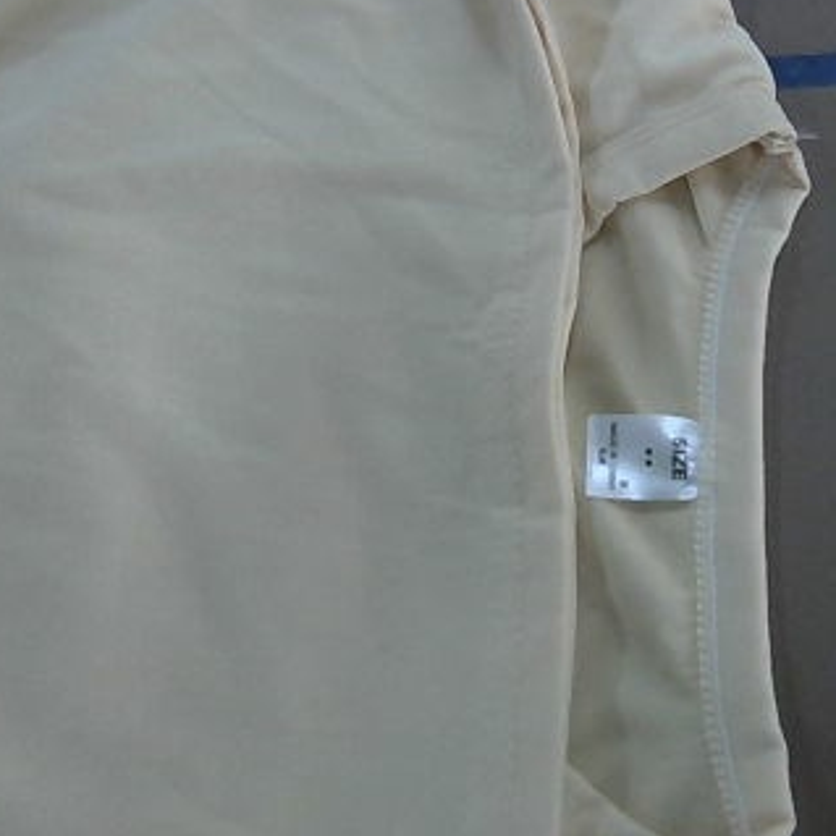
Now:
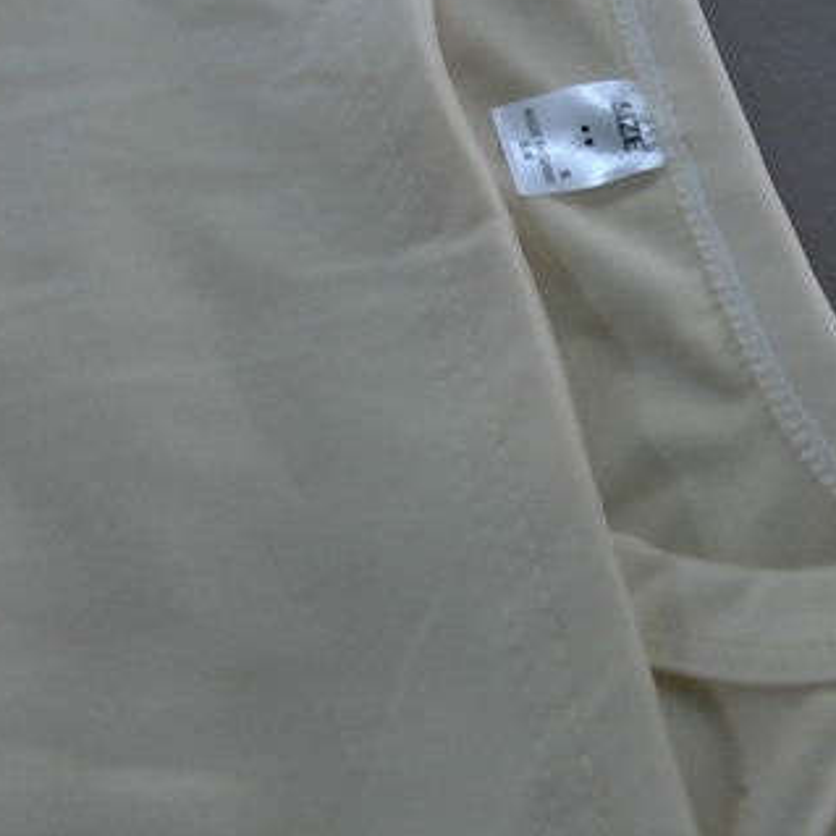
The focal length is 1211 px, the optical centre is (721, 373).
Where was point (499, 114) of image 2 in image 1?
[592, 421]
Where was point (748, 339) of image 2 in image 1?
[705, 659]
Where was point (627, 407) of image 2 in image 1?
[609, 677]
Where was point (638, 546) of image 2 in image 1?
[584, 785]
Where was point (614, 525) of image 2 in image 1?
[573, 765]
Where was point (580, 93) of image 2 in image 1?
[656, 421]
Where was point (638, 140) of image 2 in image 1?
[683, 472]
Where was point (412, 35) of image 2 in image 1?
[550, 344]
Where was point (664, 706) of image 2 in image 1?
out of view
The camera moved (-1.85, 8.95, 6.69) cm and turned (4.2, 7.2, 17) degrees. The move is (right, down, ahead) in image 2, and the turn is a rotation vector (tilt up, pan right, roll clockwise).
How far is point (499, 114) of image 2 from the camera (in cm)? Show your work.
Match in image 1: (592, 421)
Lens distortion: small
Without the rotation = (592, 421) rotated by (-4.2, -7.2, -17) degrees = (470, 571)
Shift in y = 571 - 114 = 457 px
Pixels from centre = 571 - 373 = 198 px
Depth = (focal length * move down - pixels from centre * move ahead) / shift = (1211 * 8.95 - 198 * 6.69) / 457 = (10838.45 - 1324.62) / 457 = 9513.83 / 457 = 20.8 cm
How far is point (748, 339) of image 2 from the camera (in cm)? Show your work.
Match in image 1: (705, 659)
Lens distortion: small
Without the rotation = (705, 659) rotated by (-4.2, -7.2, -17) degrees = (652, 770)
Shift in y = 770 - 339 = 431 px
Pixels from centre = 770 - 373 = 397 px
Depth = (focal length * move down - pixels from centre * move ahead) / shift = (1211 * 8.95 - 397 * 6.69) / 431 = (10838.45 - 2655.93) / 431 = 8182.52 / 431 = 19.0 cm
